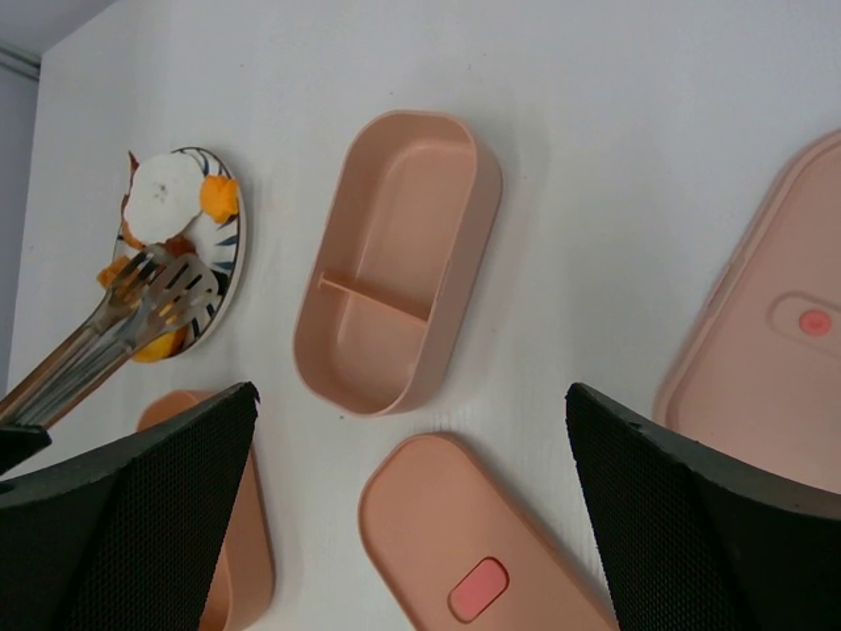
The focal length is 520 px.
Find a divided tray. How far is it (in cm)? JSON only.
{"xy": [394, 258], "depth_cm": 35.6}
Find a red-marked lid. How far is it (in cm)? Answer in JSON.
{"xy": [475, 552], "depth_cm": 29.8}
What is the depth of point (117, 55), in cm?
62.2
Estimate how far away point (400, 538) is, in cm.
32.6
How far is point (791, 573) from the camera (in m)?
0.061
